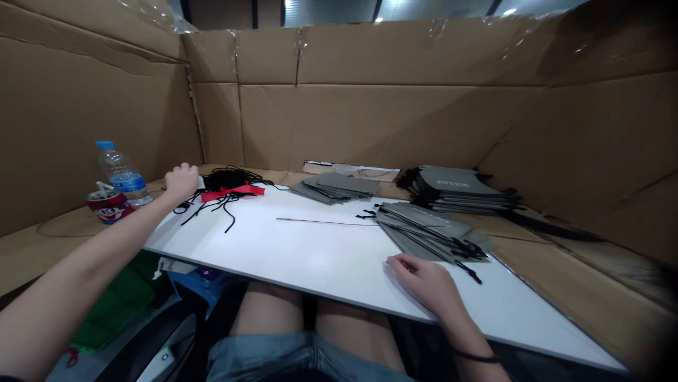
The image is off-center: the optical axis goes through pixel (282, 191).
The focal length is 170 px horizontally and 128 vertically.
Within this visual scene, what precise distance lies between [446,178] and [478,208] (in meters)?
0.152

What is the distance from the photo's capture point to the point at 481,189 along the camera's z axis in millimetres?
543

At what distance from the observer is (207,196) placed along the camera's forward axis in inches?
21.02

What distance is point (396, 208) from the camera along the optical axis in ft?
1.602

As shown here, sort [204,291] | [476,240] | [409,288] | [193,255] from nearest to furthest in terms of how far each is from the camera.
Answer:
[409,288] → [193,255] → [476,240] → [204,291]

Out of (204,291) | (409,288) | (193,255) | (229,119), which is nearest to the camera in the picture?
(409,288)

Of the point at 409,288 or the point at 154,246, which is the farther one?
the point at 154,246

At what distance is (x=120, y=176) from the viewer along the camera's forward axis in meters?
0.432

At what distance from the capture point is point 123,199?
389 mm

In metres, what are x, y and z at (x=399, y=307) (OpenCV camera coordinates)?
(0.176, 0.233, 0.252)

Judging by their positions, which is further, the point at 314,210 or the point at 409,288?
the point at 314,210

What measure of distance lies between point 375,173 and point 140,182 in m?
0.938

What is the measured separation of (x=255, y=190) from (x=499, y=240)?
2.170 feet

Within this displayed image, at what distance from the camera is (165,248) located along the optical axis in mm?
343

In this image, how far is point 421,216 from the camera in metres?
0.449

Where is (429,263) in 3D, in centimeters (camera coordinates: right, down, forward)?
(23.1, 15.3, 26.3)

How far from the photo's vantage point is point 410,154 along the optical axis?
25.80 inches

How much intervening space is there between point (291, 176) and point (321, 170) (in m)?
0.163

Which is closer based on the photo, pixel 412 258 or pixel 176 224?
pixel 412 258

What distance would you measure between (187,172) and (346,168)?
2.156 ft

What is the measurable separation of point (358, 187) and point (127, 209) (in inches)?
25.94

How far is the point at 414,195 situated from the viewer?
0.589 m

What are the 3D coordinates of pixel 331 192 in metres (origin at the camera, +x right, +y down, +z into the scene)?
(0.167, 0.008, 0.572)
